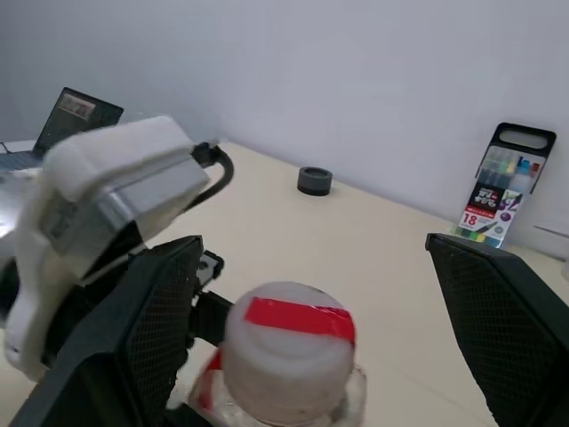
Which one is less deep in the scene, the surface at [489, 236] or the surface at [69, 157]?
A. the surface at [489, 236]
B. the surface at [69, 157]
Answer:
B
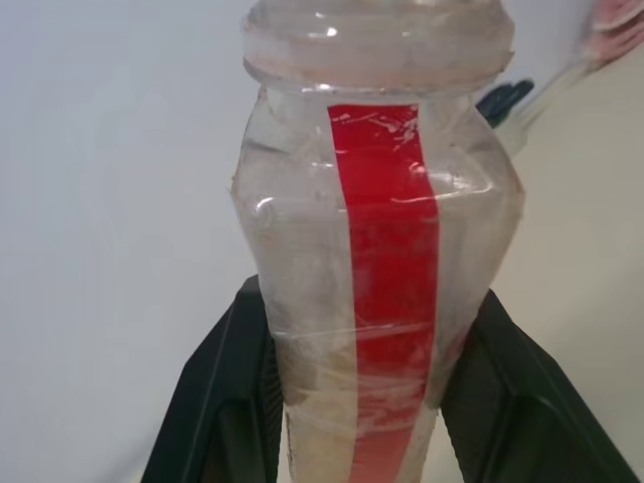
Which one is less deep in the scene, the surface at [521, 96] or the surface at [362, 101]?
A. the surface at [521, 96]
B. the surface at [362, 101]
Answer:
B
